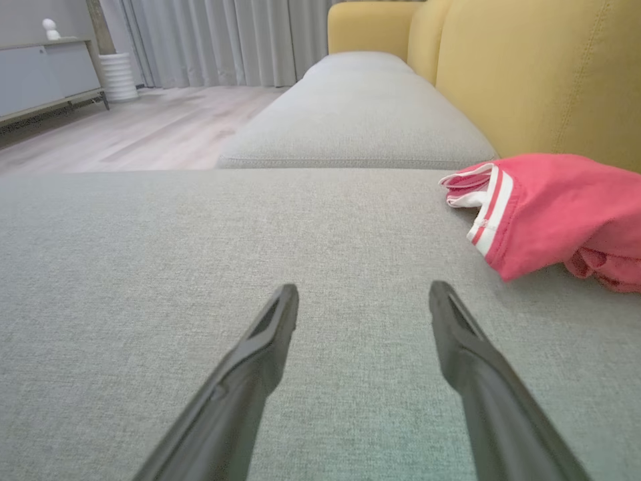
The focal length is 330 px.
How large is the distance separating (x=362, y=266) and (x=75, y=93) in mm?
3007

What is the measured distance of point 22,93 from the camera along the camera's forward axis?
2098 mm

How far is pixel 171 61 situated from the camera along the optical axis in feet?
11.658

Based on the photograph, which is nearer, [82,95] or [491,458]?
[491,458]

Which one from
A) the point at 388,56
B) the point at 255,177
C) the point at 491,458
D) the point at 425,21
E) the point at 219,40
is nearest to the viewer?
the point at 491,458

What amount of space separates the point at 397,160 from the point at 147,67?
3.881 metres

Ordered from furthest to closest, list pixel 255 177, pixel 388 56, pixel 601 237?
1. pixel 388 56
2. pixel 255 177
3. pixel 601 237

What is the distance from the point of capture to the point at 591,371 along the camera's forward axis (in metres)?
0.156

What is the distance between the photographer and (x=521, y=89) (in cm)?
57.9

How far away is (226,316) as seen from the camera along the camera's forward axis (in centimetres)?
20.4

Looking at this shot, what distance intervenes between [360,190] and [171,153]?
5.464 ft

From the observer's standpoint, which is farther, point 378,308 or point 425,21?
point 425,21

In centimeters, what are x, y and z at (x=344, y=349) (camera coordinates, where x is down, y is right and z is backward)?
(6.1, 1.3, -17.9)

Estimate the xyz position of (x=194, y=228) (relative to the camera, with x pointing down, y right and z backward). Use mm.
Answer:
(-10, -105, -292)

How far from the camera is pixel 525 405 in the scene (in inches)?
2.30

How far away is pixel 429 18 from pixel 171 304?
1.869m

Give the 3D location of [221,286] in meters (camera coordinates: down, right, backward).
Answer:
(0.031, -0.065, -0.227)

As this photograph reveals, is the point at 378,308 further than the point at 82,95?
No

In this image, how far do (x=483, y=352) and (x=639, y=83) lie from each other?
0.593 metres

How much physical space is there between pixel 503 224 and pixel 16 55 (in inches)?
110.37

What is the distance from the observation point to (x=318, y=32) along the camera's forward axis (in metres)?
3.254

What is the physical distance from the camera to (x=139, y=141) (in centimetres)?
198.4

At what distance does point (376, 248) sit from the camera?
0.253 metres
